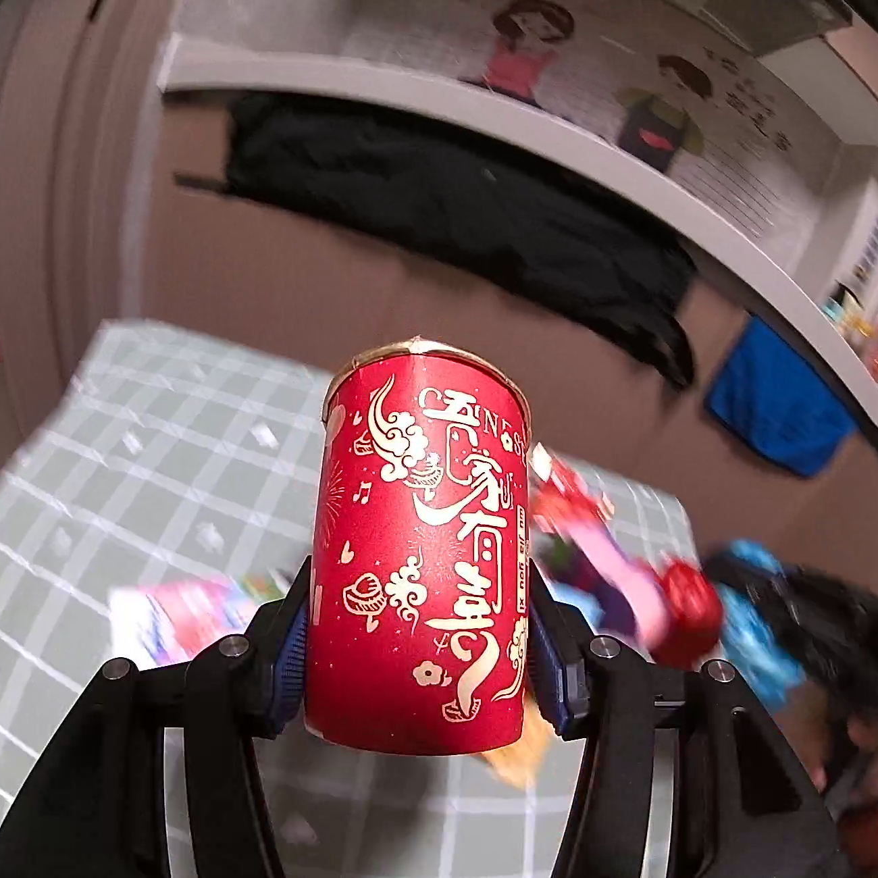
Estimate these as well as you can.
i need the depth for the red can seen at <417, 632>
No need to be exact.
7 centimeters
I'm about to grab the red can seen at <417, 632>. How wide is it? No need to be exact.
5 centimeters
